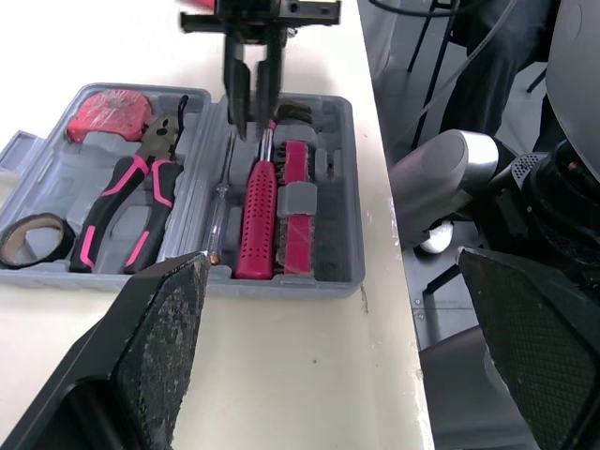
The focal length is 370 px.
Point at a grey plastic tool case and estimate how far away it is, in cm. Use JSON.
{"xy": [66, 175], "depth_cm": 27.4}
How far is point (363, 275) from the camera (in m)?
0.231
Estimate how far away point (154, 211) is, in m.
0.255
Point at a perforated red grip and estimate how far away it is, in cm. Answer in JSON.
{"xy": [255, 262], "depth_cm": 23.1}
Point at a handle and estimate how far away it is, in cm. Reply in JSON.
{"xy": [129, 172], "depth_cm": 27.3}
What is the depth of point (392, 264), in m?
0.255
